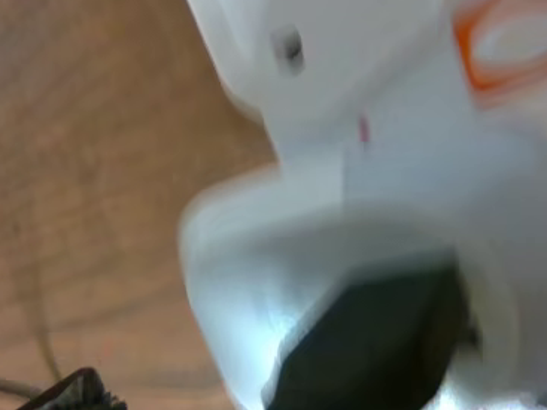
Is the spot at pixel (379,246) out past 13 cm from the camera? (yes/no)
No.
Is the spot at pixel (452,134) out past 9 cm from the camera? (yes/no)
No.
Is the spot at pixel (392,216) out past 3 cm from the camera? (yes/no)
Yes.
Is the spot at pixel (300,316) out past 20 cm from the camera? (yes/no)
No.
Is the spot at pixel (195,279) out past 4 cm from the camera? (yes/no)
Yes.
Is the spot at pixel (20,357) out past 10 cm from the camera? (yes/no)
Yes.
